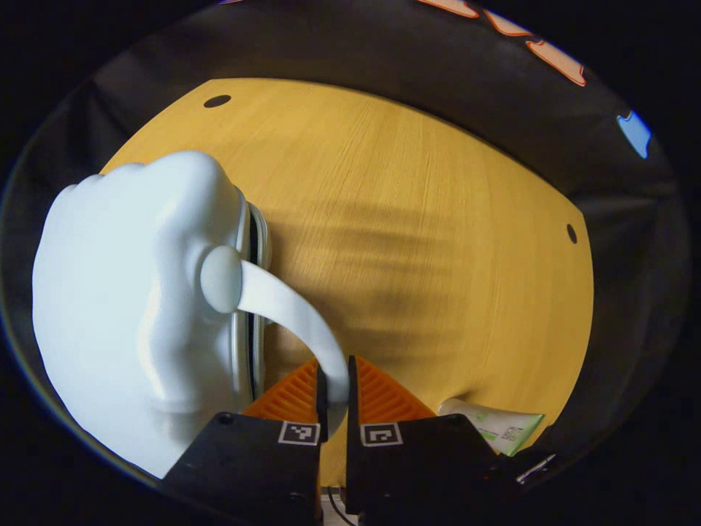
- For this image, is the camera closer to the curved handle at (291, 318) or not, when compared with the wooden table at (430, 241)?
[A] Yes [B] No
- [A]
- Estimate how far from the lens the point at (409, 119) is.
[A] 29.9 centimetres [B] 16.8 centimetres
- [A]
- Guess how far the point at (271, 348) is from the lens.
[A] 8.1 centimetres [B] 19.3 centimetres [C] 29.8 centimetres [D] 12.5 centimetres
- [B]
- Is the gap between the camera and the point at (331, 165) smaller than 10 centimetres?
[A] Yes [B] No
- [B]
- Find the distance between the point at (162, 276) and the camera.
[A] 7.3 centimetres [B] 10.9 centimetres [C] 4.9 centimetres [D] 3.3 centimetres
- [A]
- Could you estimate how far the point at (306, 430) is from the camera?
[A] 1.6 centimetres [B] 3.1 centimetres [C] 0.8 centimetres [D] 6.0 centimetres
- [D]
